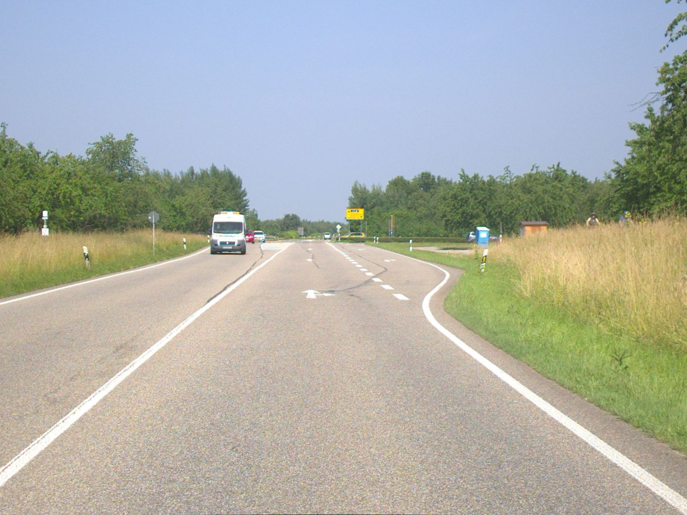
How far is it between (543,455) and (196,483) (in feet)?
8.57

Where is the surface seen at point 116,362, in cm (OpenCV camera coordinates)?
(-253, 116, 1637)

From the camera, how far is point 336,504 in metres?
8.16

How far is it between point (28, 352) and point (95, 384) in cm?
379

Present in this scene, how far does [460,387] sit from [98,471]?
19.4ft

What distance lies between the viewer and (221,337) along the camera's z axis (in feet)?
66.9

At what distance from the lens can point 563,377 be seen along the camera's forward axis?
1521cm

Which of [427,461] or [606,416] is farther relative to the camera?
[606,416]

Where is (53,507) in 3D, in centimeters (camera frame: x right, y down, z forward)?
(-159, 136, 805)

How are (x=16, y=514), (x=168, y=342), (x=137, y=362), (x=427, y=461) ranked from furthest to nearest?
(x=168, y=342), (x=137, y=362), (x=427, y=461), (x=16, y=514)

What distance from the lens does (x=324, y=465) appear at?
9617 mm

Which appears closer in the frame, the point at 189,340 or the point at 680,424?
the point at 680,424

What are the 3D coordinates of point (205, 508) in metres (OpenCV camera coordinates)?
(-0.76, 1.38, 8.11)

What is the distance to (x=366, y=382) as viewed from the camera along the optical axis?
14782 millimetres

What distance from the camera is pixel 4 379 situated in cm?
1471

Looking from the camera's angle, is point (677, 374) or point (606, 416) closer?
point (606, 416)

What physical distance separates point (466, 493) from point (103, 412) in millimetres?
4447

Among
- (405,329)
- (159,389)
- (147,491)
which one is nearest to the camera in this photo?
(147,491)

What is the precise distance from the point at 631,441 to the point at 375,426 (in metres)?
1.97

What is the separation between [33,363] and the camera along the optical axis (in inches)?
640

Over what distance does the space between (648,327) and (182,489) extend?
548 inches

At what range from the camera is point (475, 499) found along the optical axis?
8524 mm

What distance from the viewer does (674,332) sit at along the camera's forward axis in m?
19.5
